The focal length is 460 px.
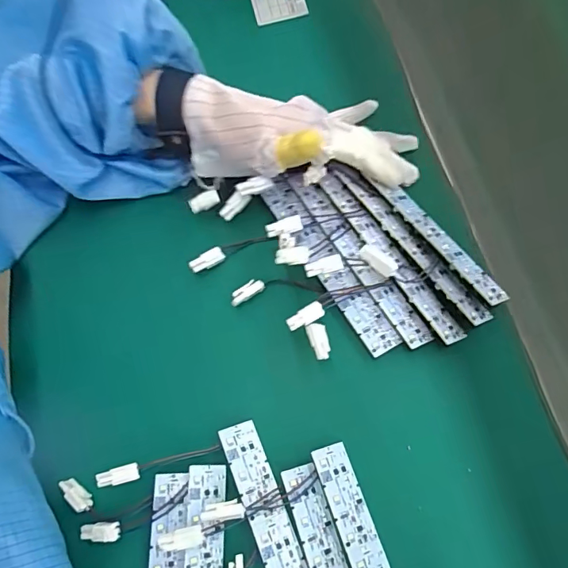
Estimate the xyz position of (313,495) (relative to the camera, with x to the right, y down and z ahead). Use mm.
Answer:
(19, 136, 282)

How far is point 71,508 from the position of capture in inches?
11.86

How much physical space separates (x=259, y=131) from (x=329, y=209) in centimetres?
7.8

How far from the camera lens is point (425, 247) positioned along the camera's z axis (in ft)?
1.109

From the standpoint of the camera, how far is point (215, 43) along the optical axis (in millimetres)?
503

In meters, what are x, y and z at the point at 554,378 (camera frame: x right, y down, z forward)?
(0.300, 0.104, 0.473)

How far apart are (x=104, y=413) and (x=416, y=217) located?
26.8 centimetres

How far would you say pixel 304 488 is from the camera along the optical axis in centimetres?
28.2

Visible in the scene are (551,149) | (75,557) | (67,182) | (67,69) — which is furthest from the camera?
(551,149)

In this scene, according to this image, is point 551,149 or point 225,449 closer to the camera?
point 225,449

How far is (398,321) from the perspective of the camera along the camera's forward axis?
0.318m

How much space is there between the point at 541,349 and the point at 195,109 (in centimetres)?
41.6

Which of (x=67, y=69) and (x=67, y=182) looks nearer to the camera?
(x=67, y=69)

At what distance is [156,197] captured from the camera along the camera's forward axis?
406 mm

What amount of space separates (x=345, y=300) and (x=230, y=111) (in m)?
0.153

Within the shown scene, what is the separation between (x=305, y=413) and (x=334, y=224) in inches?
5.82

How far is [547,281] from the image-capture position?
1.554 feet

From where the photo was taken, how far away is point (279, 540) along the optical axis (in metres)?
0.273

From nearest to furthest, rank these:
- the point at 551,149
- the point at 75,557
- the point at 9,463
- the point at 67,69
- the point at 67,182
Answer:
the point at 9,463 → the point at 75,557 → the point at 67,69 → the point at 67,182 → the point at 551,149

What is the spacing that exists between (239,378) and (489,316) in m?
0.188

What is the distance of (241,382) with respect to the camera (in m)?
0.350

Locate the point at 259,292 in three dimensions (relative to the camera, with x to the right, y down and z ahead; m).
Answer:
(-0.017, 0.008, 0.356)

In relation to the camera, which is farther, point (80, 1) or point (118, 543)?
point (80, 1)
